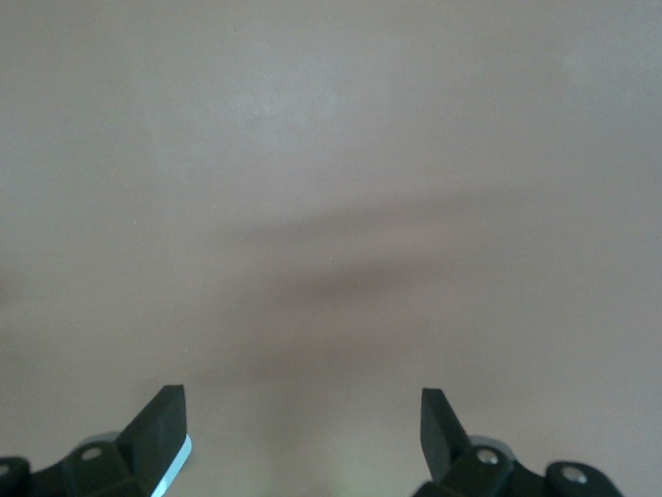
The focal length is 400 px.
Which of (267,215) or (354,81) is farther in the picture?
(267,215)

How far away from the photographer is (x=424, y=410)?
14.5cm

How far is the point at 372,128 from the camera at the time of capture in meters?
0.523

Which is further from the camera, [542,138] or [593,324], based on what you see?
[593,324]

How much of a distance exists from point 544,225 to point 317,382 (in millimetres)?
403

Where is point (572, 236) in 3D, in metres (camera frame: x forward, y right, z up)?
(0.565, 0.340, 0.019)

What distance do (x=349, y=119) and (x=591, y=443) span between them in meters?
0.647

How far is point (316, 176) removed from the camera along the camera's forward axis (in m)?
0.536

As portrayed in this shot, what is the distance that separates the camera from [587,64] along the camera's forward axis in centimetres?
51.2

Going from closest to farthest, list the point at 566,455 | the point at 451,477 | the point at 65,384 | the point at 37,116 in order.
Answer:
the point at 451,477
the point at 37,116
the point at 65,384
the point at 566,455

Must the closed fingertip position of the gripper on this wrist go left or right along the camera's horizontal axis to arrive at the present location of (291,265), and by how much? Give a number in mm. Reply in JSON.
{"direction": "left", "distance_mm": 49}

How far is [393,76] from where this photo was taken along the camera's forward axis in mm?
508

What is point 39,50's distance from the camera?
1.603 feet

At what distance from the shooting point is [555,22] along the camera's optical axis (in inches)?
19.62

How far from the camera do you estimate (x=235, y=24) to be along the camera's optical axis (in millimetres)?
489

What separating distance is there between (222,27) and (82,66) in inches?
7.21

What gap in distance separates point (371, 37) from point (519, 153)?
9.72 inches

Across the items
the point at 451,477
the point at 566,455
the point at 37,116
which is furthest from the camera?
the point at 566,455

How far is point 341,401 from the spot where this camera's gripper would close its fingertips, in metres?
0.487

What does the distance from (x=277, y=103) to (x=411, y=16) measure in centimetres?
19.7

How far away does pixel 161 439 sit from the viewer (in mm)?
129

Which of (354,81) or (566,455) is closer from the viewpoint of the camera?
(354,81)

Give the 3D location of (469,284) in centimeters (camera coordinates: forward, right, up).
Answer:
(57.8, 19.6, -4.9)

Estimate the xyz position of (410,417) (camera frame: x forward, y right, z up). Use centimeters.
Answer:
(63.0, 12.1, -26.5)

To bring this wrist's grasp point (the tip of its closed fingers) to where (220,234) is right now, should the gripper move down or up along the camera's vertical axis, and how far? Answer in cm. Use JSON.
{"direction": "up", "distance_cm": 8.1}

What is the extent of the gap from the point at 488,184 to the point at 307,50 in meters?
0.296

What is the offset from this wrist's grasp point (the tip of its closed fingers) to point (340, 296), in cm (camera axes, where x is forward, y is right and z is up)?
(41.3, 2.1, -0.7)
